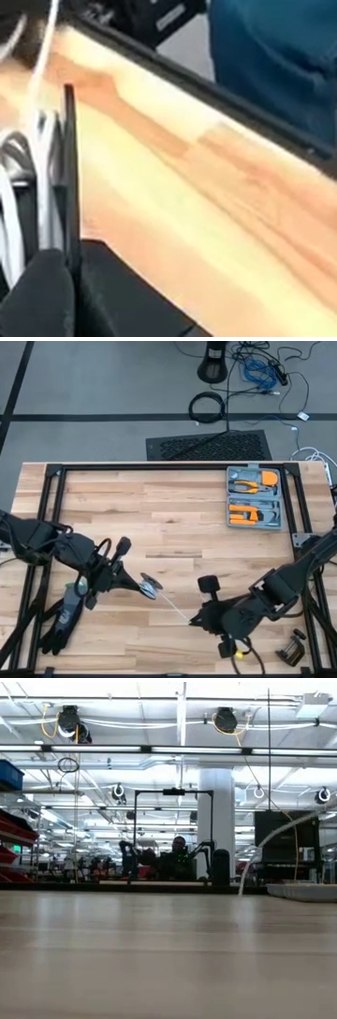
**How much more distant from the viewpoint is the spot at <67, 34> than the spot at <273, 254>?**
7.7 inches

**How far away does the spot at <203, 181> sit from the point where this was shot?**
18.4 inches

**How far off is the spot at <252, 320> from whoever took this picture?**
15.6 inches

